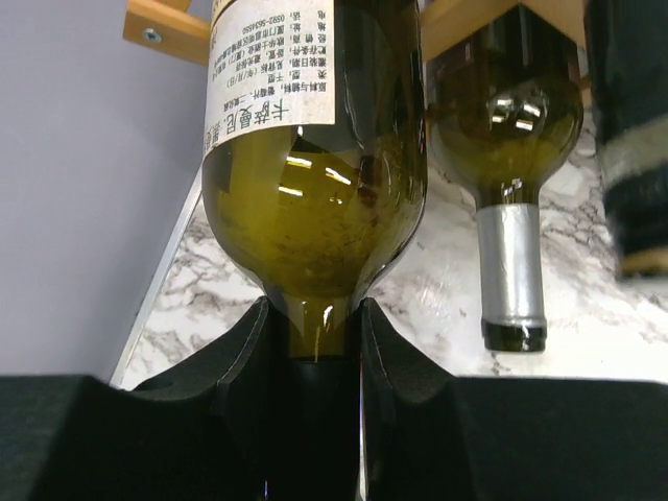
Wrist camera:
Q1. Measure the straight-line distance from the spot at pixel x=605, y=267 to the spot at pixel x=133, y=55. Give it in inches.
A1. 13.4

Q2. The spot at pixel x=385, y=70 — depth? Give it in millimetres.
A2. 115

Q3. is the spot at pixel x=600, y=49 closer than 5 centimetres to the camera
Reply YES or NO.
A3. NO

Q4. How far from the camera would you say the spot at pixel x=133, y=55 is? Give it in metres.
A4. 0.269

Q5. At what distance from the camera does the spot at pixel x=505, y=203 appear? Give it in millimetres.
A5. 193

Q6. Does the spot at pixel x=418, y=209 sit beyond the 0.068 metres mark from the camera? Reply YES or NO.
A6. YES

